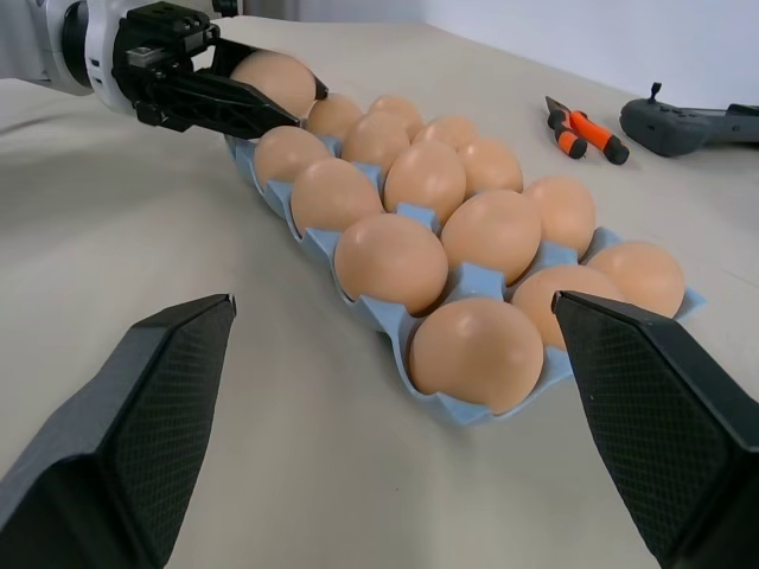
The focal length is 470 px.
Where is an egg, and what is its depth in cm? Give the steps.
Location: (388, 255)
Opposite edges: (336, 247), (446, 274)
Apparent size = sqrt((446 - 336)^2 + (274 - 247)^2) = 113 px
Real size: about 4.5 cm
Distance from the camera = focal length * real size / apparent size = 470 * 4.5 / 113 = 18.7 cm
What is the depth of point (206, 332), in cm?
8.5
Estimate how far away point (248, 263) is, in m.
0.232
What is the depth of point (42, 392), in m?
0.159
